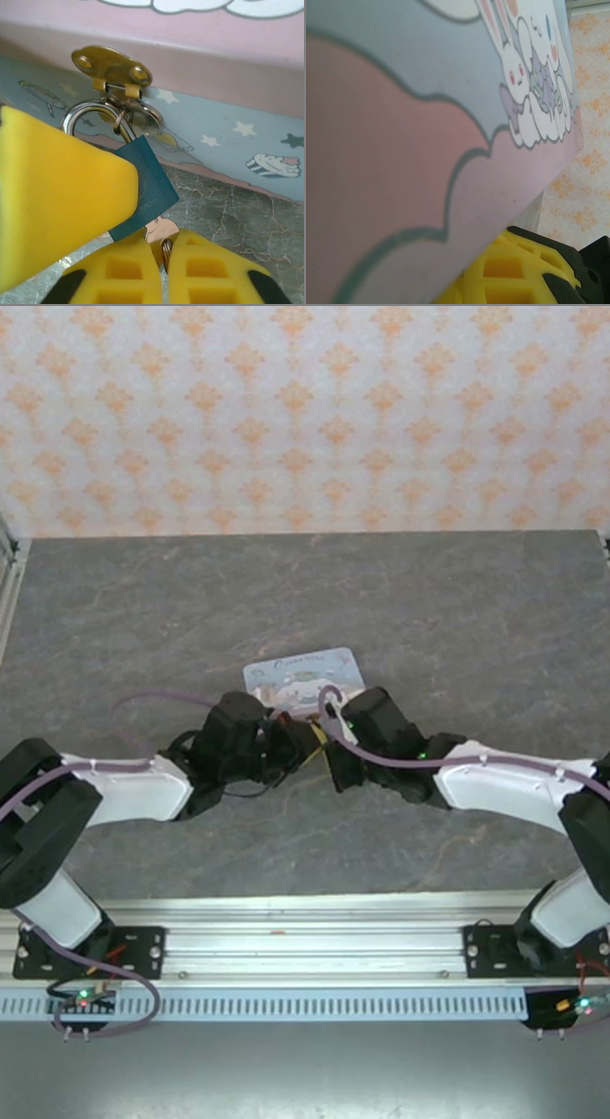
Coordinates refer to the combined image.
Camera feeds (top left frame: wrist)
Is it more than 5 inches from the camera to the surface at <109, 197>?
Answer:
no
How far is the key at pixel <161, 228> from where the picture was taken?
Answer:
3.6 inches
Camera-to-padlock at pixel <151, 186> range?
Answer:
3.0 inches
